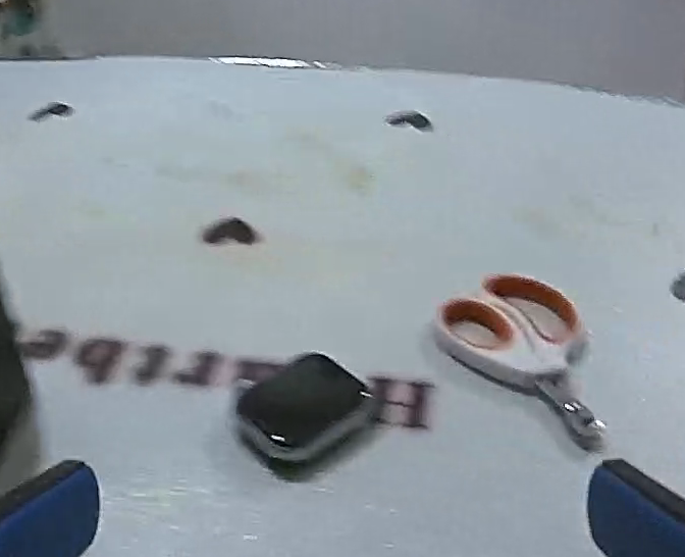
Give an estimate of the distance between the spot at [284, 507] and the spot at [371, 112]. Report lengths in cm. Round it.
Approx. 33 cm.
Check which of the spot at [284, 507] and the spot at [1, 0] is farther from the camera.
The spot at [1, 0].
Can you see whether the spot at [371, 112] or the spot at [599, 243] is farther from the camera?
The spot at [371, 112].
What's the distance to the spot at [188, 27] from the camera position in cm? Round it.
Approx. 124 cm.
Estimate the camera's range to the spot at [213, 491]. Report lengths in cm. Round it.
Approx. 25 cm.
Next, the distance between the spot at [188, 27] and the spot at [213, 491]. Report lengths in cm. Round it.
Approx. 113 cm.
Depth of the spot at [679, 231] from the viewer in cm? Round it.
Approx. 39 cm.
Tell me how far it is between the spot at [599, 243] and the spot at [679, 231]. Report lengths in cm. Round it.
Approx. 5 cm.
